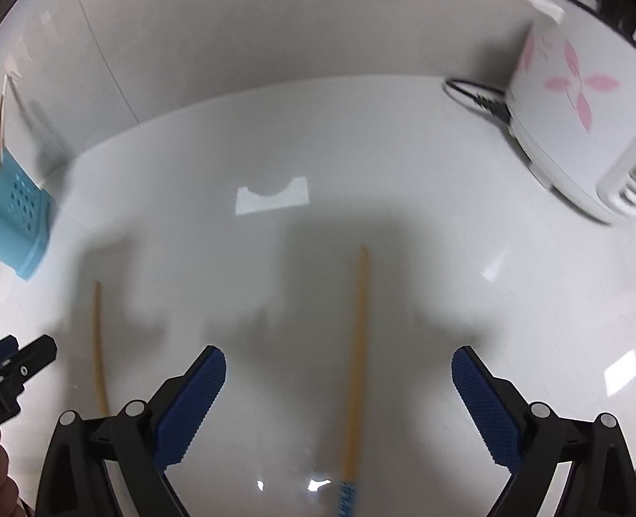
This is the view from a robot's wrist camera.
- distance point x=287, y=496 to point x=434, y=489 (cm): 10
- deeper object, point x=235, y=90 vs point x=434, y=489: point x=235, y=90
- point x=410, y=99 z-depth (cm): 29
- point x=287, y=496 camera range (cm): 13
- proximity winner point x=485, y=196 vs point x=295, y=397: point x=295, y=397
